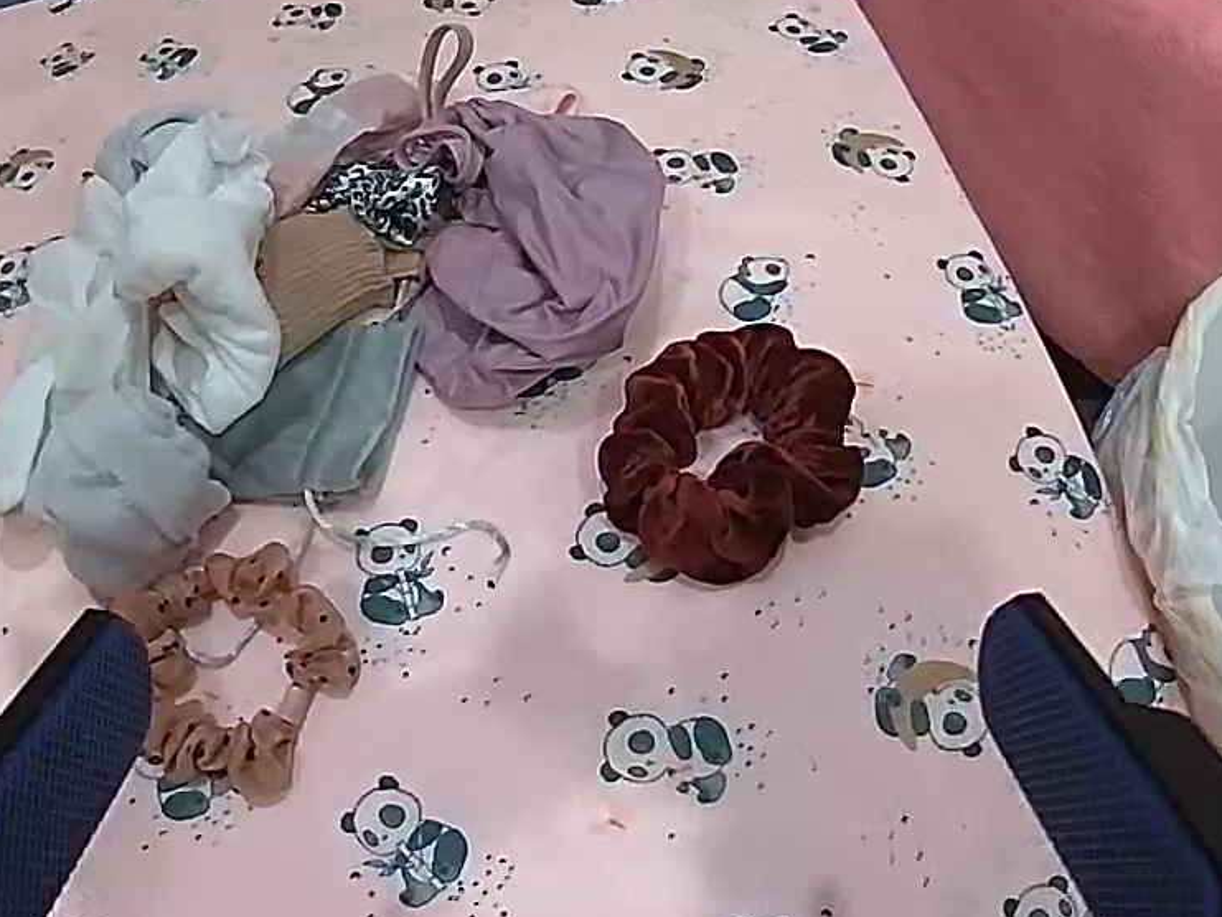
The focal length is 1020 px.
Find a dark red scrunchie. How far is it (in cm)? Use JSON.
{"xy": [723, 521], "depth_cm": 27.9}
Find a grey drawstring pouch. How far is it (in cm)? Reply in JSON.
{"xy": [319, 432], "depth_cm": 31.4}
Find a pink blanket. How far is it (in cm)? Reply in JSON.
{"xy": [1199, 9], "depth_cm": 40.8}
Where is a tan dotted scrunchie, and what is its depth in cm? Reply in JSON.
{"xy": [192, 746], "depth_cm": 24.9}
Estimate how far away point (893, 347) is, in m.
0.337
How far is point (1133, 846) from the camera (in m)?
0.073
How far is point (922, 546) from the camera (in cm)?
28.8
